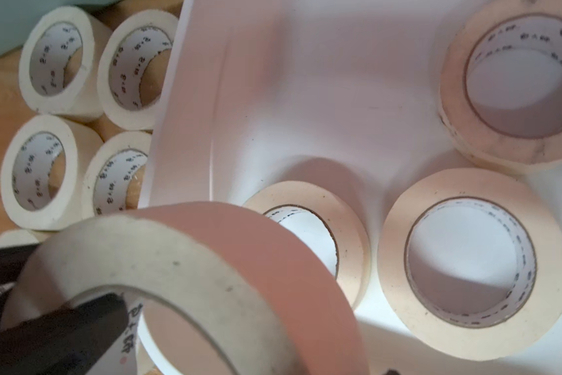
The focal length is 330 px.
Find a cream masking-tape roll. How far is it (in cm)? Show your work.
Position in the image: (67, 31)
Opposite edges: (57, 115), (70, 6)
Span in the image = √((70 - 57)² + (115 - 6)²) = 110 px
Physical span ≈ 11.9 cm
Depth = focal length × physical span / span in the image = 330 × 11.9 / 110 = 35.7 cm
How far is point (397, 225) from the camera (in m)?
0.233
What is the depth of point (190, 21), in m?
0.271
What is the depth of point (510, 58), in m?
0.261
